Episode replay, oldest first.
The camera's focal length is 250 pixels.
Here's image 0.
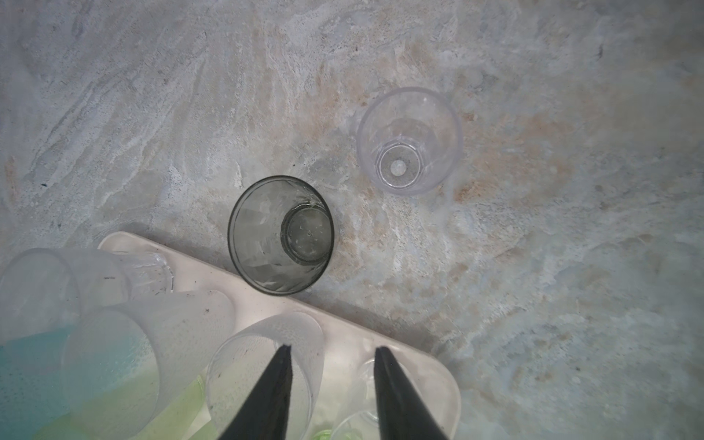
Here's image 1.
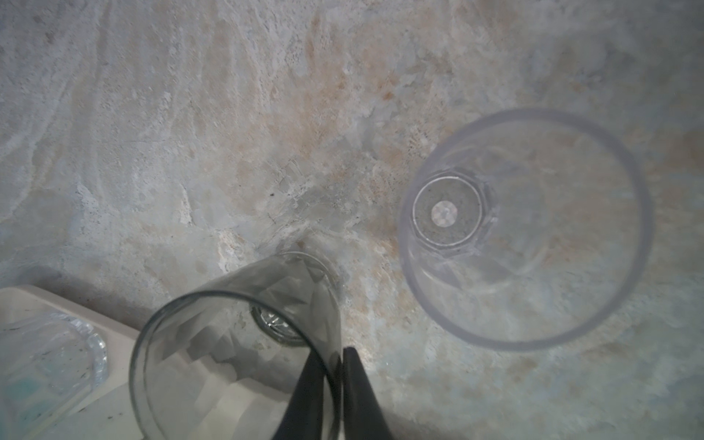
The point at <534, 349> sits one hundred forty-two millimetres from the camera.
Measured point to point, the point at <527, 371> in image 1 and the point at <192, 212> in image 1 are two hundred twenty-six millimetres apart.
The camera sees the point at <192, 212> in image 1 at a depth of one hundred sixty-four millimetres.
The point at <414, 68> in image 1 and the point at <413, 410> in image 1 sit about one hundred ninety-two millimetres from each other.
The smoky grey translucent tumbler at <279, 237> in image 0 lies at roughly two hundred thirty-seven millimetres from the camera.
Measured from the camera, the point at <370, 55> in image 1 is one hundred thirty-seven millimetres away.
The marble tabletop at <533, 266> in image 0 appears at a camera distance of two hundred two millimetres.
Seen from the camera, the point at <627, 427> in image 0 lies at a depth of one hundred eighty-seven millimetres.
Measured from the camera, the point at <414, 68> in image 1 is one hundred thirty-four millimetres away.
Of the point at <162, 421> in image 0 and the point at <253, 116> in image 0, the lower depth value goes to the point at <162, 421> in image 0.
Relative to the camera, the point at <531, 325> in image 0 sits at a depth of two hundred one millimetres.
